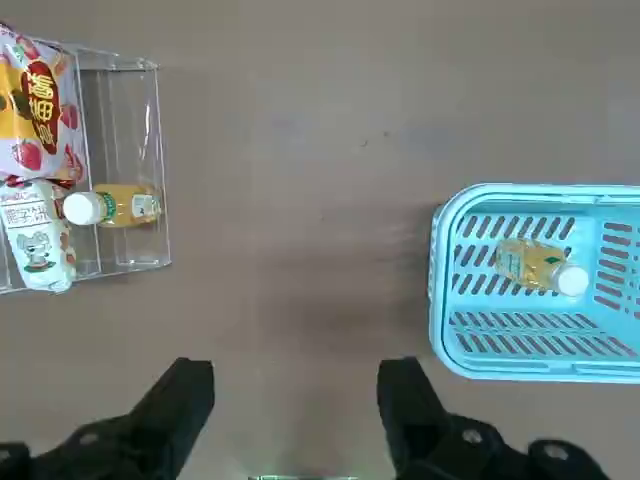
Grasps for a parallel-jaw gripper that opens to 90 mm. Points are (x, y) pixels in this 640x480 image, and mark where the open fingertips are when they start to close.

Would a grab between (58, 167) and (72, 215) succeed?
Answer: No

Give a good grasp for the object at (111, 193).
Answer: [[94, 183], [104, 229]]

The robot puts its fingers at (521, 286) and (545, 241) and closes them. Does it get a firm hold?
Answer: No

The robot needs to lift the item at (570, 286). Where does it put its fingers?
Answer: [[546, 297], [570, 252]]

